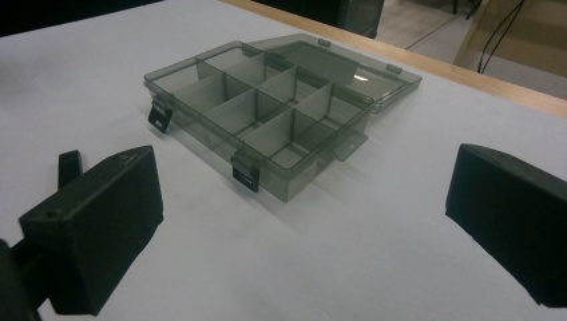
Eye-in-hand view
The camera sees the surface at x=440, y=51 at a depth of 207 centimeters.
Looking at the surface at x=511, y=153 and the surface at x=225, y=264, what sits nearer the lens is the surface at x=225, y=264.
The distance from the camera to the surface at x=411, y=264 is 20 centimeters.
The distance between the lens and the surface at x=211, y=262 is 20 centimeters.
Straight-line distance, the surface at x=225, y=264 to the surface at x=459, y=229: 18 centimeters.
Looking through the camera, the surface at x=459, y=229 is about 22 centimeters away.
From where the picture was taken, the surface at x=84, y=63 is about 39 centimeters away.
